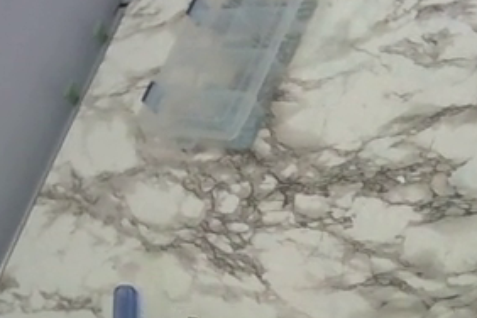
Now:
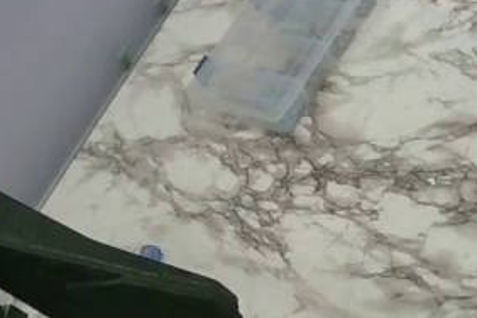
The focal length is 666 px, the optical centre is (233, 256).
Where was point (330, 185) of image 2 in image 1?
[298, 197]
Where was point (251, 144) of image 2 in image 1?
[211, 165]
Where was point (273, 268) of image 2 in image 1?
[252, 291]
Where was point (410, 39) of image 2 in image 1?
[357, 35]
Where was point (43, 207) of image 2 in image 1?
[9, 259]
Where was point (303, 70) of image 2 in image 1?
[253, 82]
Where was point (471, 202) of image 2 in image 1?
[444, 195]
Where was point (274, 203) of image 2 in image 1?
[244, 224]
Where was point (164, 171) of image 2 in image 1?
[127, 205]
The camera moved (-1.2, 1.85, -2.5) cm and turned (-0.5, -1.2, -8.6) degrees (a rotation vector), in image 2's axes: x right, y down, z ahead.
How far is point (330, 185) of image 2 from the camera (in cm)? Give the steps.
In image 1: (298, 197)
Lens distortion: small
Without the rotation = (298, 197) rotated by (0.5, 1.2, 8.6) degrees = (321, 202)
Disparity in y = 202 − 185 = 17 px
Pixels from centre = 202 − 256 = -54 px
Depth = (focal length × move down − pixels from centre × move ahead) / disparity = (666 × 1.85 − (-54) × (-2.5)) / 17 = (1232.1 − 135) / 17 = 1097.1 / 17 = 64.5 cm
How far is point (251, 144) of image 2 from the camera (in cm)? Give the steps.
In image 1: (211, 165)
Lens distortion: small
Without the rotation = (211, 165) rotated by (0.5, 1.2, 8.6) degrees = (239, 158)
Disparity in y = 158 − 144 = 14 px
Pixels from centre = 158 − 256 = -98 px
Depth = (focal length × move down − pixels from centre × move ahead) / disparity = (666 × 1.85 − (-98) × (-2.5)) / 14 = (1232.1 − 245) / 14 = 987.1 / 14 = 70.5 cm
